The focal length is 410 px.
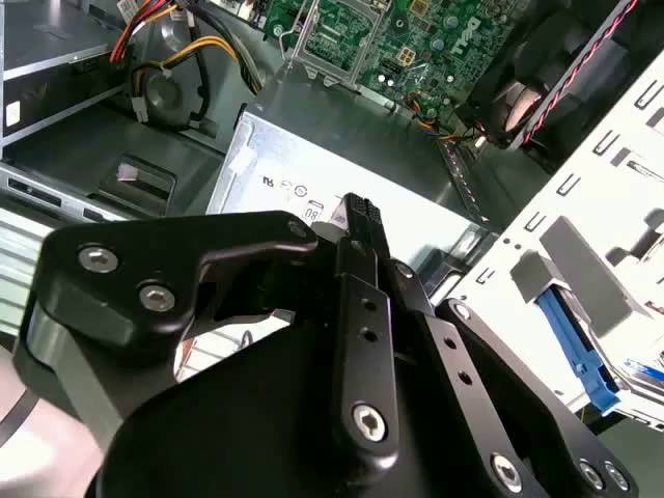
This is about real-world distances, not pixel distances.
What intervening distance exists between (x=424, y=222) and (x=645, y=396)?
228mm

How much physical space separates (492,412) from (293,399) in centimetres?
3.7

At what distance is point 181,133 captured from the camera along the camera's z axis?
0.349 metres

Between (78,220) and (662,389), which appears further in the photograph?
(662,389)

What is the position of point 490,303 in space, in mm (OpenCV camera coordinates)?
(174, 62, 447)

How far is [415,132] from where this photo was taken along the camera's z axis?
0.307 m

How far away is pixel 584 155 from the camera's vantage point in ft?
0.577

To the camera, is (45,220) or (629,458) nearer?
(45,220)

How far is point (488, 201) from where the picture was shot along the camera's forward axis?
25.0 centimetres

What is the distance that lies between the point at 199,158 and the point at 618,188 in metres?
0.364

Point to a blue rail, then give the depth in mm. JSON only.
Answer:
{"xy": [576, 348], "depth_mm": 325}

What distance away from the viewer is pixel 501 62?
247mm

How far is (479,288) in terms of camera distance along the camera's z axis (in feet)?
0.723

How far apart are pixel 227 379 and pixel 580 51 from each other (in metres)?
0.204

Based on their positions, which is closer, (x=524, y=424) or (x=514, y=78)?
(x=524, y=424)

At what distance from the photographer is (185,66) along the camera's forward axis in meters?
0.322

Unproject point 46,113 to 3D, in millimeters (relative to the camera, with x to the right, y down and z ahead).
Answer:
(-167, -78, 239)

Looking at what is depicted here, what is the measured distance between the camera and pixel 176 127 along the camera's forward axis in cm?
34.6
